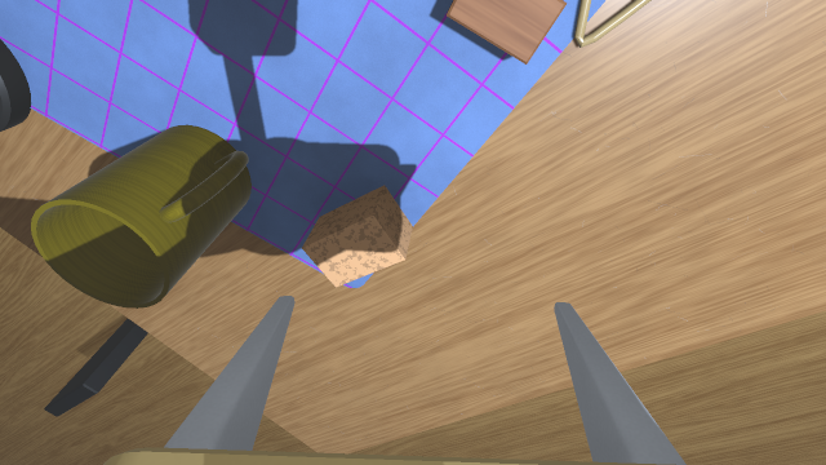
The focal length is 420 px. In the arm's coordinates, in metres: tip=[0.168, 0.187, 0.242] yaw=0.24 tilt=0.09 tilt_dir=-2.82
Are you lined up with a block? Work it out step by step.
Block: at (509, 22)
Going straight down, the gripper lands at: (451, 116)
Offset right in the picture ≈ 0.028 m
Offset up in the picture ≈ 0.061 m
Picture right, in the arm's axes = (cos(yaw), sin(yaw)) = (cos(0.24), sin(0.24)) = (0.971, 0.238)
Picture up, in the arm's axes = (-sin(yaw), cos(yaw)) = (-0.238, 0.971)
Move = offset right × picture right + offset up × picture up = 0.028 × (0.971, 0.238) + 0.061 × (-0.238, 0.971) = (0.013, 0.066) m
New position = tip + move = (0.168, 0.187) + (0.013, 0.066) = (0.181, 0.253) m
Distance to move = √(0.013² + 0.066²) = 0.067 m
Lined up (within 0.02 m)? 0.067 ≥ 0.02, so no
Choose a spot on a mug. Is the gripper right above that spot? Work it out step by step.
Mug: at (142, 206)
Going straight down, the gripper lands at: (451, 116)
Offset right in the picture ≈ -0.167 m
Offset up in the picture ≈ -0.025 m
Picture right, in the arm's axes = (cos(yaw), sin(yaw)) = (cos(0.24), sin(0.24)) = (0.971, 0.238)
Picture up, in the arm's axes = (-sin(yaw), cos(yaw)) = (-0.238, 0.971)
Move = offset right × picture right + offset up × picture up = -0.167 × (0.971, 0.238) + (-0.025) × (-0.238, 0.971) = (-0.156, -0.064) m
New position = tip + move = (0.168, 0.187) + (-0.156, -0.064) = (0.012, 0.123) m
Distance to move = √((-0.156)² + (-0.064)²) = 0.169 m
Lined up (within 0.02 m)? 0.169 ≥ 0.02, so no
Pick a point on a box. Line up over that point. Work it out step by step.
Box: at (359, 238)
Going straight down, the gripper lands at: (451, 116)
Offset right in the picture ≈ -0.058 m
Offset up in the picture ≈ -0.074 m
Picture right, in the arm's axes = (cos(yaw), sin(yaw)) = (cos(0.24), sin(0.24)) = (0.971, 0.238)
Picture up, in the arm's axes = (-sin(yaw), cos(yaw)) = (-0.238, 0.971)
Move = offset right × picture right + offset up × picture up = -0.058 × (0.971, 0.238) + (-0.074) × (-0.238, 0.971) = (-0.039, -0.086) m
New position = tip + move = (0.168, 0.187) + (-0.039, -0.086) = (0.129, 0.101) m
Distance to move = √((-0.039)² + (-0.086)²) = 0.094 m
Lined up before moving (within 0.02 m)? 0.094 ≥ 0.02, so no
